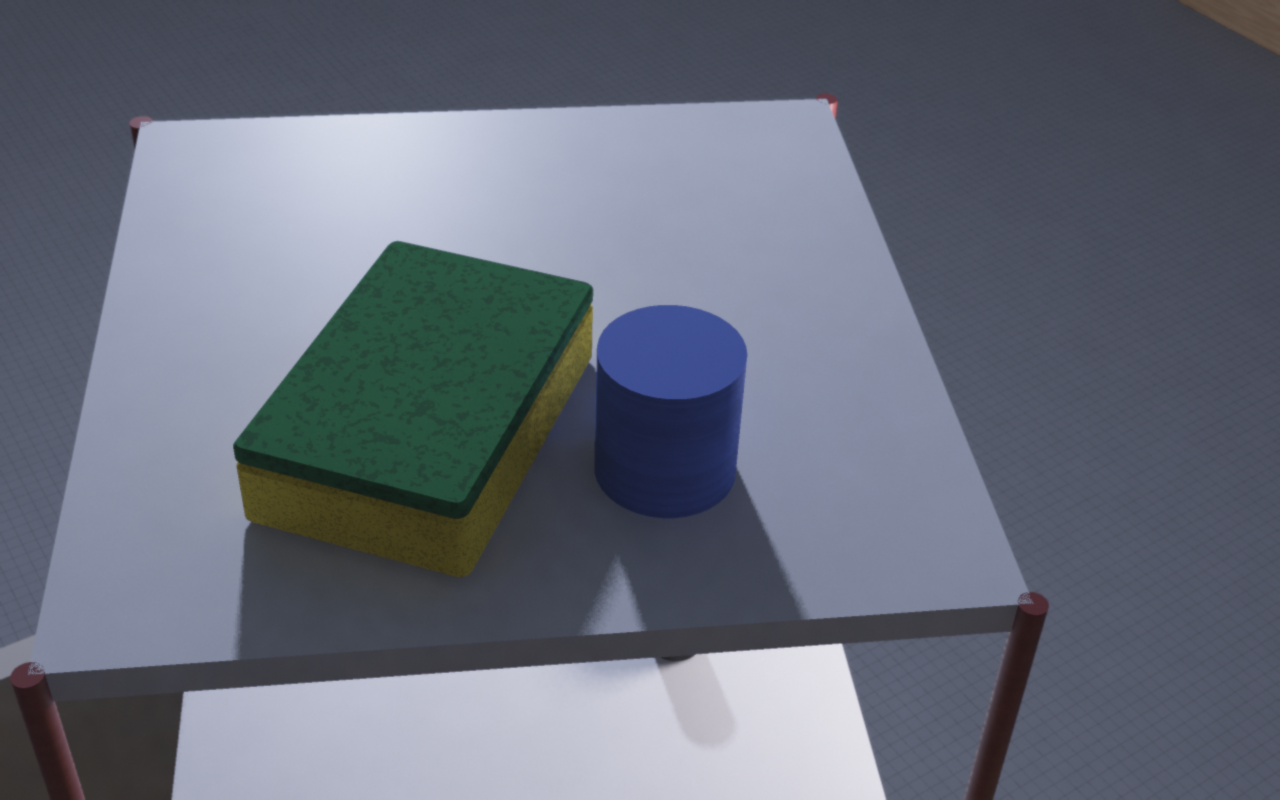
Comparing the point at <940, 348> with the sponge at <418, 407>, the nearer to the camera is the sponge at <418, 407>.
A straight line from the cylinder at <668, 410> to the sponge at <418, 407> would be 70 millimetres long.
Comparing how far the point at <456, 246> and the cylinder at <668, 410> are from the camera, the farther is the point at <456, 246>.
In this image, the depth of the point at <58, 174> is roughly 2761 millimetres.
